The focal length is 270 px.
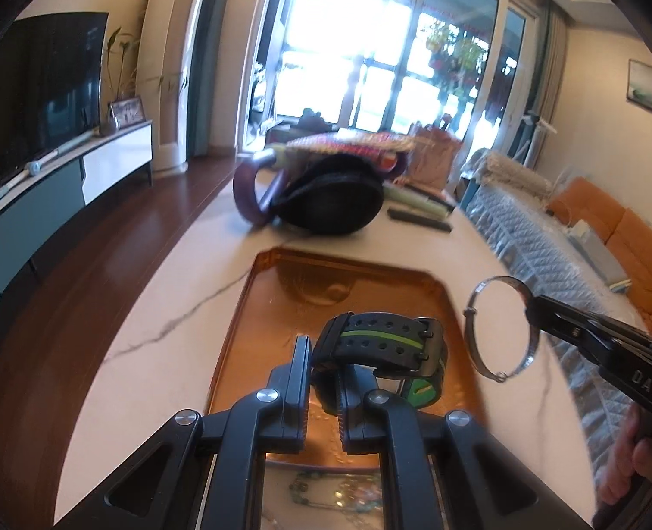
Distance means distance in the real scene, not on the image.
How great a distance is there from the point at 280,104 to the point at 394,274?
3.414 m

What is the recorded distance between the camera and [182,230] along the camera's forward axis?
1.065 m

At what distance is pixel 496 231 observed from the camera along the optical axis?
3.947 feet

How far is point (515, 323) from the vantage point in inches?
13.44

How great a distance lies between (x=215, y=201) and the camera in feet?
1.440

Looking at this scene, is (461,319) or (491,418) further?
(461,319)

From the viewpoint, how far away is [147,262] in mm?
869

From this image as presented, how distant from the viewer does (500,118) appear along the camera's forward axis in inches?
70.34

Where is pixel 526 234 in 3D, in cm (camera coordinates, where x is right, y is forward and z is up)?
(93.2, 97.3, 14.9)

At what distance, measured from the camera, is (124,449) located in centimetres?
12.3

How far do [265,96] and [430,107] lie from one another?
1743 mm

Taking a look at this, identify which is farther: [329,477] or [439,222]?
[439,222]

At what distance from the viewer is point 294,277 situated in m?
0.322

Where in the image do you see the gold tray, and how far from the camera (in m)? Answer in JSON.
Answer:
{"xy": [277, 293], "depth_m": 0.296}

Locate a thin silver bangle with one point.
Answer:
[499,327]

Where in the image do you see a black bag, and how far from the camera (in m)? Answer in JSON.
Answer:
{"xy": [333, 202], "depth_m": 0.342}

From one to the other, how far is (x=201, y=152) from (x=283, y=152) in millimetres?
1668

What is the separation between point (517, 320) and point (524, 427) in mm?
197

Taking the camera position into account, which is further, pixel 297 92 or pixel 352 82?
pixel 297 92

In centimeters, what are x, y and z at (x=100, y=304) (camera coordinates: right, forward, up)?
(-78.1, 66.3, -12.9)
